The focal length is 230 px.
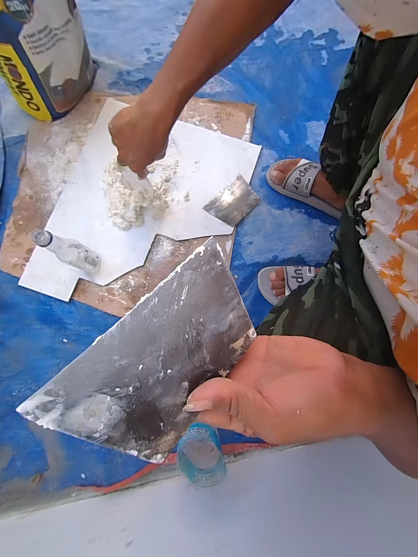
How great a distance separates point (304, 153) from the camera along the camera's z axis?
69.6cm

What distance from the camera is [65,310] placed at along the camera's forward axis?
1.973 feet

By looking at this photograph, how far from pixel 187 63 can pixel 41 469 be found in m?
0.861

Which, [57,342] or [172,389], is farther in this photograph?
[57,342]

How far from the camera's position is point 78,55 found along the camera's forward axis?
0.613 metres

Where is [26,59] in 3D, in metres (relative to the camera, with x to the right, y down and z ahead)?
(-0.441, -0.529, 0.548)

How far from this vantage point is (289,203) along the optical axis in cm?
66.9

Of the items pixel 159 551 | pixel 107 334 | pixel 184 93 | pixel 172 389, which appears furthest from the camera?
pixel 159 551

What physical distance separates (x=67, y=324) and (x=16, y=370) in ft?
0.591

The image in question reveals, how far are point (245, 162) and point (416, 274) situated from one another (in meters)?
0.584

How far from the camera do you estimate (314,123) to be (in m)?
0.725

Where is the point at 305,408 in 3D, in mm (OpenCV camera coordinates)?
(60, 81, 142)

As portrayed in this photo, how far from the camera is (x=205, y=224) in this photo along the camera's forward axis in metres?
0.634

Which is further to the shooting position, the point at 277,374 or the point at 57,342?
the point at 57,342

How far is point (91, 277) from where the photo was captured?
0.602m

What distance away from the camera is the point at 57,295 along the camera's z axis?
23.45 inches

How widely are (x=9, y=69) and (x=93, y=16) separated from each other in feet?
1.533

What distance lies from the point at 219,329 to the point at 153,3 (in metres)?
1.250

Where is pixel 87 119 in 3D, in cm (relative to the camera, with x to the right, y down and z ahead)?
(-38.3, -50.0, 71.1)

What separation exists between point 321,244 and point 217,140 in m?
0.437

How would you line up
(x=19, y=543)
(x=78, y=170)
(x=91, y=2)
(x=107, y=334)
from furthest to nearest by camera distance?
(x=91, y=2), (x=78, y=170), (x=19, y=543), (x=107, y=334)

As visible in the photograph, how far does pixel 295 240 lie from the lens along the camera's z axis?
2.056ft

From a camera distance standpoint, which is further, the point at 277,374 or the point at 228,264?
the point at 228,264
